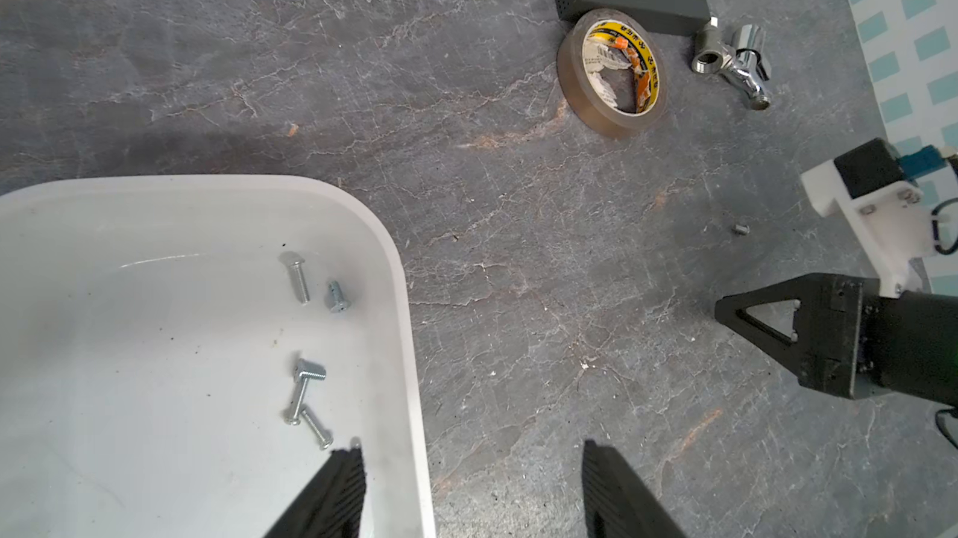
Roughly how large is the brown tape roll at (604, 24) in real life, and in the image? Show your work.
True size ≈ 9.4 cm
Opposite edges: (578, 22), (645, 127)
Size in the image = √((645 − 578)² + (127 − 22)²) = 125 px
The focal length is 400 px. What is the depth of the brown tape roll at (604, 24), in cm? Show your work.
Depth = focal length × true size ÷ size in the image = 400 × 9.4 ÷ 125 = 30.1 cm
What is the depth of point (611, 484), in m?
0.08
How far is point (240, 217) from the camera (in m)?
0.19
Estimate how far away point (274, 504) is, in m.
0.20
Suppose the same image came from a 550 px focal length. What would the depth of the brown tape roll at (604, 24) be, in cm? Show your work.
Depth = focal length × true size ÷ size in the image = 550 × 9.4 ÷ 125 = 41.4 cm
